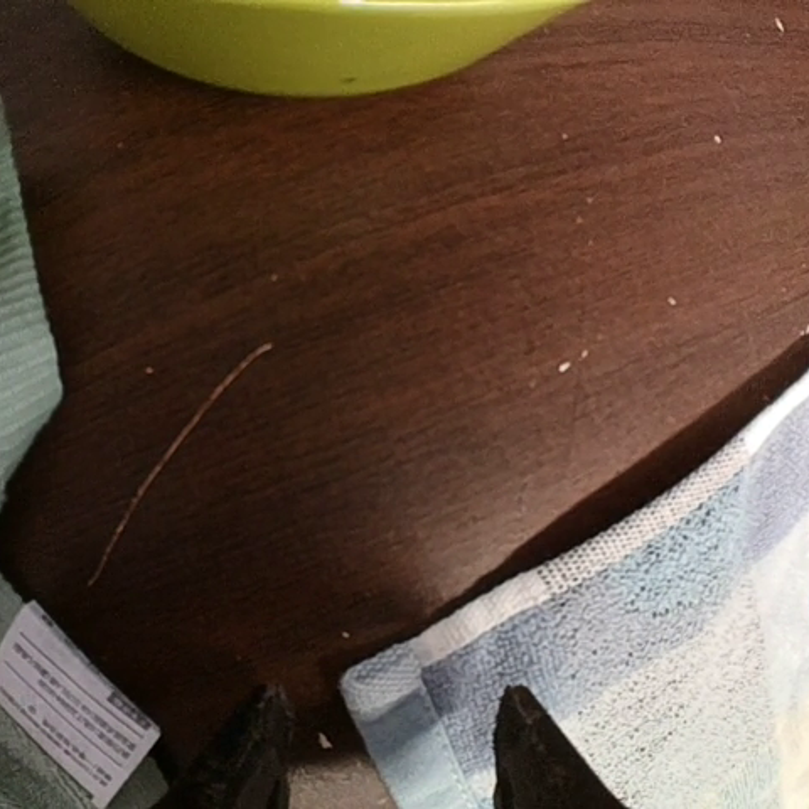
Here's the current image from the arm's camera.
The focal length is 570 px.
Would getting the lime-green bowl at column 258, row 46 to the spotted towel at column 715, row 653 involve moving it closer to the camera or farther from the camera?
farther

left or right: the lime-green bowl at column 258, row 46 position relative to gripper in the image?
left

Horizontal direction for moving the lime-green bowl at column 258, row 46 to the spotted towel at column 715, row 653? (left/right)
right

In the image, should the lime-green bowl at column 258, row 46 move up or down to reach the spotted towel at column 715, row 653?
down

